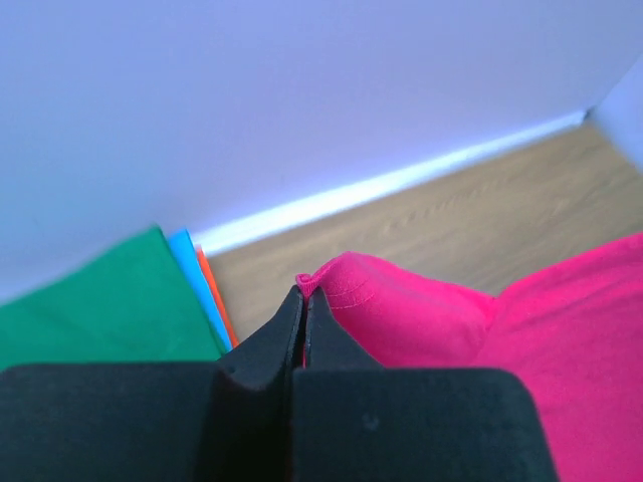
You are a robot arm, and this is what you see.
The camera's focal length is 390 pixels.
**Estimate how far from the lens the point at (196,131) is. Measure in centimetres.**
43.6cm

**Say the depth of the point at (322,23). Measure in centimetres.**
38.7cm

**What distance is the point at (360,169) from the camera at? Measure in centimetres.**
63.3cm

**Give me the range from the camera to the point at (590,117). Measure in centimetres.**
76.8cm

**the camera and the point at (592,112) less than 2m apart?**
yes

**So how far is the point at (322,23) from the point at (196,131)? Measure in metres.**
0.175m

